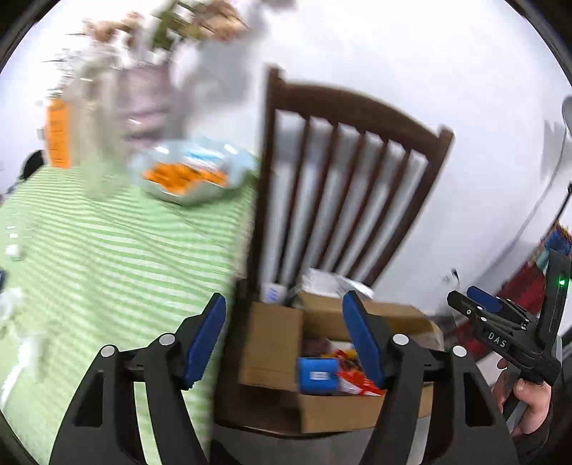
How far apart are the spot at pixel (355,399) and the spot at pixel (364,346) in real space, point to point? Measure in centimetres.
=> 26.3 cm
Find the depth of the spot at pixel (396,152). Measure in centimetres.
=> 39.1 cm
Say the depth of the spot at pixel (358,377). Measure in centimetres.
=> 29.4 cm
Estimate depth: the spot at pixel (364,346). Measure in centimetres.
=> 7.9 cm
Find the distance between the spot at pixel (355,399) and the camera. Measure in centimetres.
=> 24.7 cm
